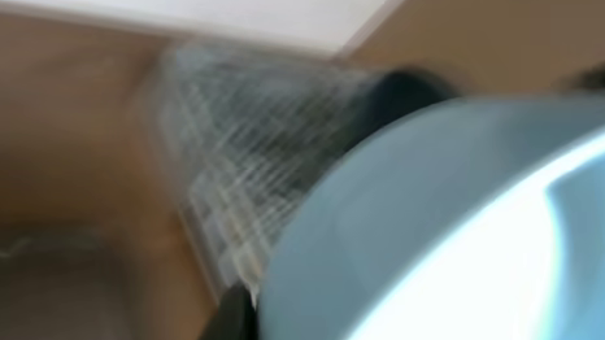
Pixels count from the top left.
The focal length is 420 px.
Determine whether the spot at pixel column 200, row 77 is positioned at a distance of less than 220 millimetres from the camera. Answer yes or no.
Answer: no
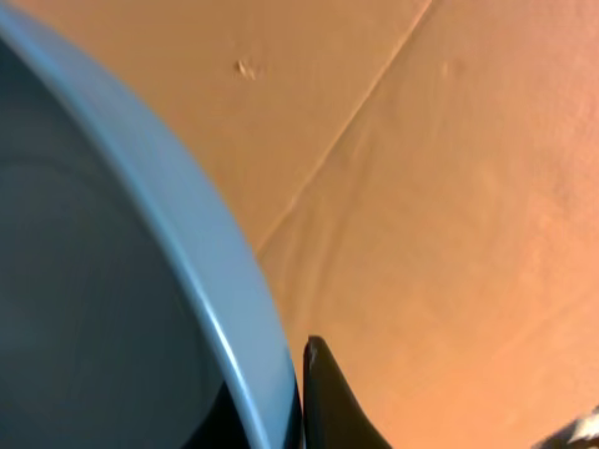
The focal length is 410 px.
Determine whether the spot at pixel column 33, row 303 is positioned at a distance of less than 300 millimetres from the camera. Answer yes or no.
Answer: yes
